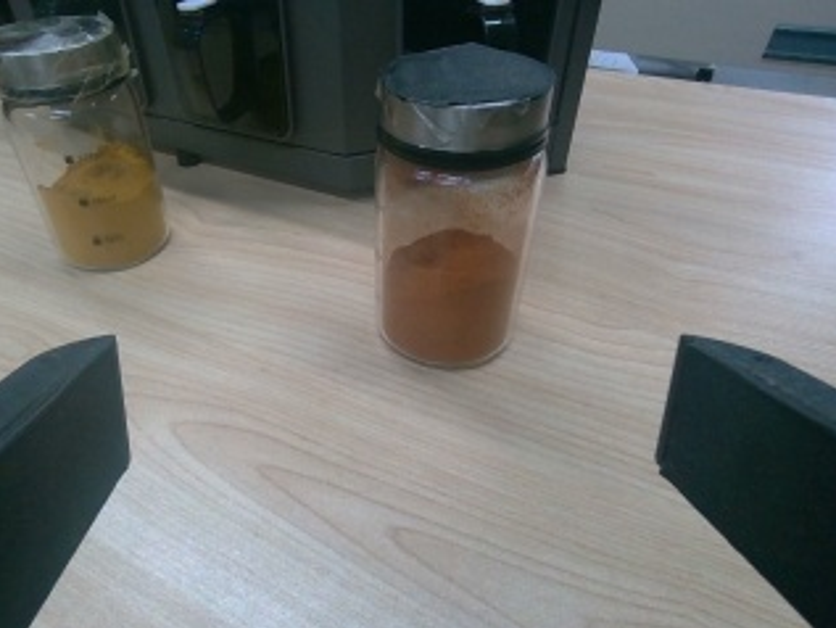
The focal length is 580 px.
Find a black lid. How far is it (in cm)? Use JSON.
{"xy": [465, 101], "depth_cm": 19.0}
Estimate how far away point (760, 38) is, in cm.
131.2
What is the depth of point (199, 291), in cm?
31.2
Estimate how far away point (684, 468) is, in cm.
9.0
